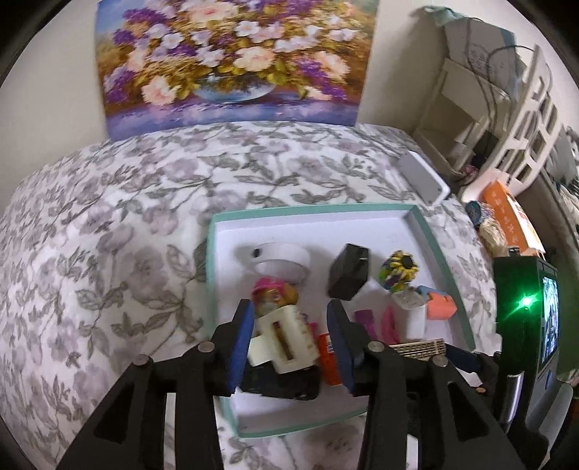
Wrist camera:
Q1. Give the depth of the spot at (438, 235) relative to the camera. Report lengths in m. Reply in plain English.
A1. Around 0.316 metres.

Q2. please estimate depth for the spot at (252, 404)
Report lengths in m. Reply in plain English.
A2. 0.171 metres.

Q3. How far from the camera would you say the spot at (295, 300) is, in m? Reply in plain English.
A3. It's about 0.201 metres away.

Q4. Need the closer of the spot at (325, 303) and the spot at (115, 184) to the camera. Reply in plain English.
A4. The spot at (325, 303) is closest.

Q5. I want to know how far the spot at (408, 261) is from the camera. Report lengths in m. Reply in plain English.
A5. It's about 0.223 metres away.

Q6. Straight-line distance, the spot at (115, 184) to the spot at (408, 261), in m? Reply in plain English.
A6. Best guess: 0.462 metres.

